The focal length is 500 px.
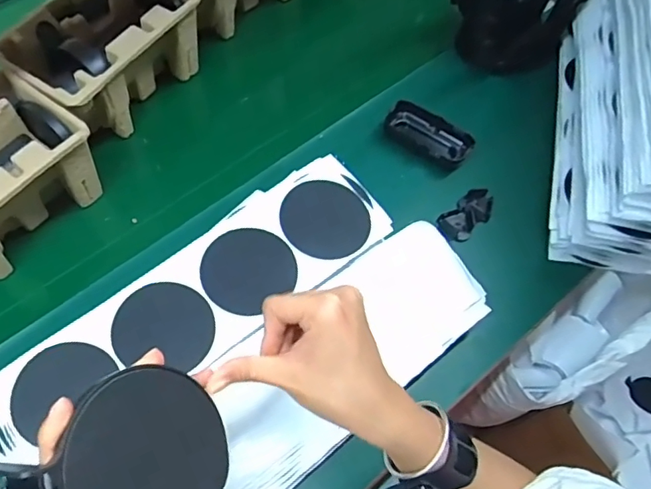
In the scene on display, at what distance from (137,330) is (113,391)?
223 mm

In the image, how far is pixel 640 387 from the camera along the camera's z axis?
1.159 meters

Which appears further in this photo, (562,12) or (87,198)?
(562,12)

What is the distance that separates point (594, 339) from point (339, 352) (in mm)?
781

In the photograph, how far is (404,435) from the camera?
0.326 m

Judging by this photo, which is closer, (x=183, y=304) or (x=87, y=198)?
(x=183, y=304)

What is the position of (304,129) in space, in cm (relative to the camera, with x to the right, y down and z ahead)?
(-3.2, -15.0, 70.0)

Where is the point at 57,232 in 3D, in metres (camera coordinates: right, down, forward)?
(-0.325, -0.013, 0.583)

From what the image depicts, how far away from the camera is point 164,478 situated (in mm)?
247

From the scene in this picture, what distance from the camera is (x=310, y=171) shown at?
58.1 cm

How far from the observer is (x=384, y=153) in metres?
0.667

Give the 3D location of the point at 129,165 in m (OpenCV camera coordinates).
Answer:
(-0.252, -0.098, 0.633)

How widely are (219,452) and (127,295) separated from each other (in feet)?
0.781

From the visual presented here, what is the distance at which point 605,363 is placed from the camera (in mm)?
823

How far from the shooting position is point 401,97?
0.694 meters

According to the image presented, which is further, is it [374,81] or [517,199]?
[374,81]

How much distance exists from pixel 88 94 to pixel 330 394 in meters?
0.444

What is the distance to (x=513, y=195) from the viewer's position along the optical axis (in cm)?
64.0

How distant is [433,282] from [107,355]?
1.088 feet

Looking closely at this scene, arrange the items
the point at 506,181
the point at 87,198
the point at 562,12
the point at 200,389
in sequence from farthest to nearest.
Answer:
the point at 562,12, the point at 506,181, the point at 87,198, the point at 200,389

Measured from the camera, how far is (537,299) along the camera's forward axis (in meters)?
0.617

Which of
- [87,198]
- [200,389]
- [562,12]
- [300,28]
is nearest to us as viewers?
[200,389]

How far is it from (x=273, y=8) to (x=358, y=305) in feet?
2.147
